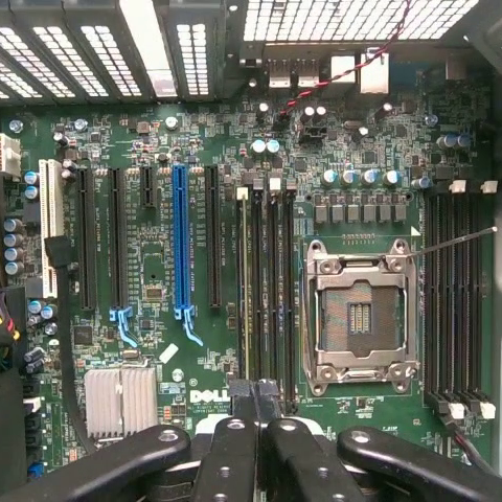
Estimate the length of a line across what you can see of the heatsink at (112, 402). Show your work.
Actual span: about 4.5 cm
Endpoints: (86, 404), (156, 399)
Apparent span = sqrt((156 - 86)^2 + (404 - 399)^2) = 70 px
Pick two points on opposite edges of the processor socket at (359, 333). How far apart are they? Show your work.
Actual span: about 8.3 cm
Endpoints: (358, 256), (360, 382)
Apparent span = sqrt((360 - 358)^2 + (382 - 256)^2) = 126 px
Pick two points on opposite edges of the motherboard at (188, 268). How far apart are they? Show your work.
Actual span: about 31.7 cm
Endpoints: (9, 275), (490, 258)
Apparent span = sqrt((490 - 9)^2 + (275 - 258)^2) = 481 px
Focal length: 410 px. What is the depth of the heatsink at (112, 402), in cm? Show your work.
Depth = focal length * actual span / apparent span = 410 * 4.5 / 70 = 26.4 cm
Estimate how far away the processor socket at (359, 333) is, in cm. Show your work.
Depth = focal length * actual span / apparent span = 410 * 8.3 / 126 = 27.0 cm
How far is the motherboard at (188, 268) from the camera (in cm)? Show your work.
Depth = focal length * actual span / apparent span = 410 * 31.7 / 481 = 27.0 cm
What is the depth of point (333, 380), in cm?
26.8
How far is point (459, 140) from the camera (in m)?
0.263
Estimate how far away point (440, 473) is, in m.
0.082
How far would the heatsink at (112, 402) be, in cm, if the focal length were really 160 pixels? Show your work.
Depth = focal length * actual span / apparent span = 160 * 4.5 / 70 = 10.3 cm
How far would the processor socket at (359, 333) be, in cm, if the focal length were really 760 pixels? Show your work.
Depth = focal length * actual span / apparent span = 760 * 8.3 / 126 = 50.1 cm
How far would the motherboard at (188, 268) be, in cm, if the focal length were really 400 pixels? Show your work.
Depth = focal length * actual span / apparent span = 400 * 31.7 / 481 = 26.4 cm
